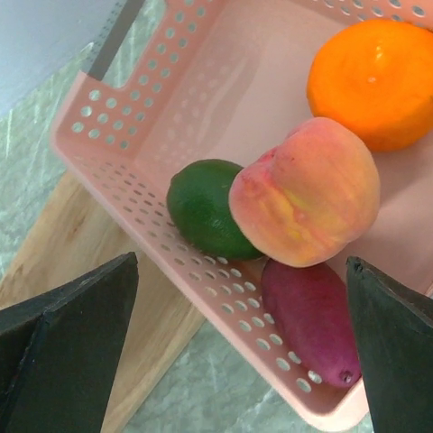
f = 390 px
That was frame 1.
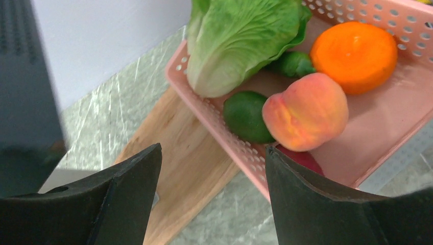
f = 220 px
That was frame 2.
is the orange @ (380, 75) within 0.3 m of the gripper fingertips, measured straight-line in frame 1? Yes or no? Yes.
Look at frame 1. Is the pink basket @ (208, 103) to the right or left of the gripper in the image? Left.
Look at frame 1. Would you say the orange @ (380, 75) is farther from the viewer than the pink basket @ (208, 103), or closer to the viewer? Closer.
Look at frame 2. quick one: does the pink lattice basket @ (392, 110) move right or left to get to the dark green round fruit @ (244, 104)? Left.
